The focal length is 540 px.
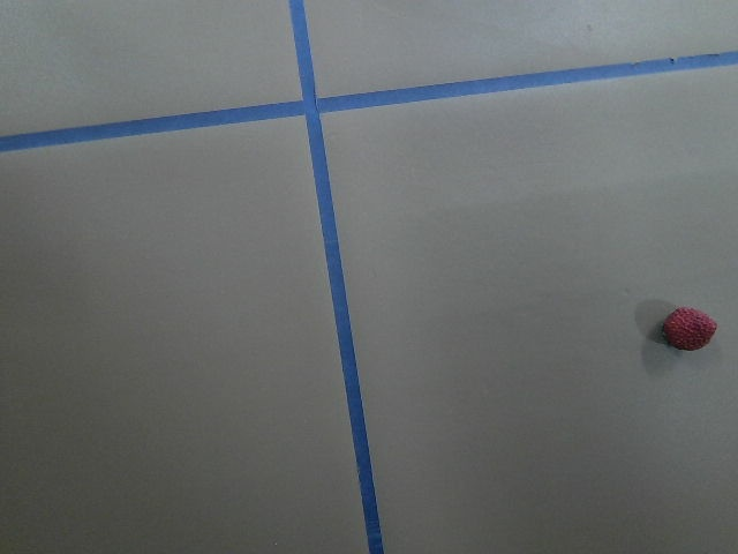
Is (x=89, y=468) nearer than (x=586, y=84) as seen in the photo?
Yes

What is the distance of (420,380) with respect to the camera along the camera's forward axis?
38.0 cm

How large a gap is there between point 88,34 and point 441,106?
24.5cm

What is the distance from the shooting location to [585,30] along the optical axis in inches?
15.29

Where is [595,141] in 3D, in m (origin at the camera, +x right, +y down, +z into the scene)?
(0.164, -0.101, 0.389)

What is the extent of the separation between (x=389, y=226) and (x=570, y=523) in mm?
252

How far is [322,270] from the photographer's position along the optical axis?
0.37 metres

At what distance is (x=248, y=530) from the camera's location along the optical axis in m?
0.37

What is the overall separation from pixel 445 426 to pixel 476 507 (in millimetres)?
62

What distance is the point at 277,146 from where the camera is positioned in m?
0.37

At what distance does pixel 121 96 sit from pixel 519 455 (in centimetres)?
37.3

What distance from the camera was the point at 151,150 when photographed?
1.196 ft

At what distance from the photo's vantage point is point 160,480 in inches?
14.39

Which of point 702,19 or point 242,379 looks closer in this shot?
point 242,379

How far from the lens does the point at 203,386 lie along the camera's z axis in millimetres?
368

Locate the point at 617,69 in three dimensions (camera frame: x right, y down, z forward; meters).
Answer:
(0.181, -0.153, 0.390)

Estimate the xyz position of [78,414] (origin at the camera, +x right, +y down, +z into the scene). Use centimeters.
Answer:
(-19.6, 9.1, 36.1)

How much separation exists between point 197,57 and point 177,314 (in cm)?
17.7

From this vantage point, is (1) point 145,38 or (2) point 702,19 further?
(2) point 702,19

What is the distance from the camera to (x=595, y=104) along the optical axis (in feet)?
1.28
